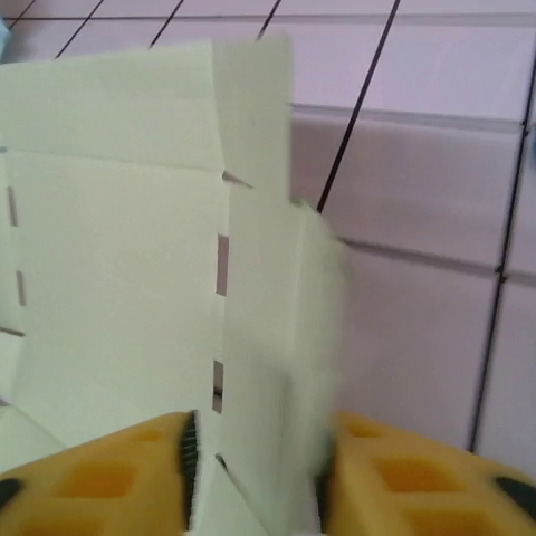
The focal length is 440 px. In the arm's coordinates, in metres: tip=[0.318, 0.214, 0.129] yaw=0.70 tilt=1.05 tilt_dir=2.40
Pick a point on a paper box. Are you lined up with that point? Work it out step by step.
Paper box: pixel (125, 254)
Where the gripper would land, going straight down: (317, 495)
Offset right in the image ≈ -0.059 m
Offset up in the image ≈ 0.081 m
Image right, in the arm's axes = (cos(yaw), sin(yaw)) = (cos(0.70), sin(0.70)) = (0.765, 0.644)
Image up, in the arm's axes = (-sin(yaw), cos(yaw)) = (-0.644, 0.765)
Move = offset right · image right + offset up · image up = -0.059 · (0.765, 0.644) + 0.081 · (-0.644, 0.765) = (-0.097, 0.024) m
Goal = tip + move = (0.318, 0.214) + (-0.097, 0.024) = (0.221, 0.238) m
Length of the move = √((-0.097)² + 0.024²) = 0.100 m
Lined up (within 0.02 m)? 0.100 ≥ 0.02, so no
